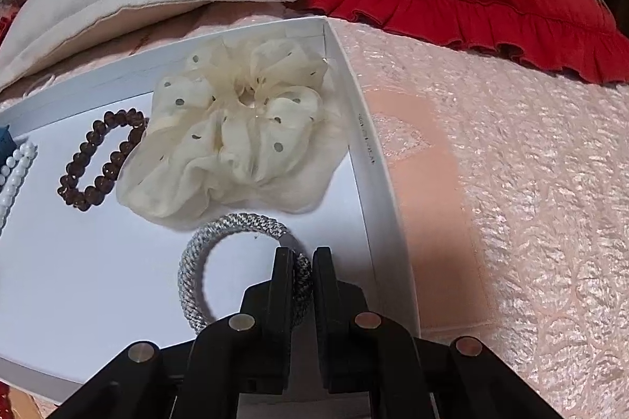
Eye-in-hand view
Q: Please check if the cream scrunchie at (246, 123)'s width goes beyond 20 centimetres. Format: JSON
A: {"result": false}
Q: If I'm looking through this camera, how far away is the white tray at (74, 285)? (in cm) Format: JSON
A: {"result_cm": 13.9}
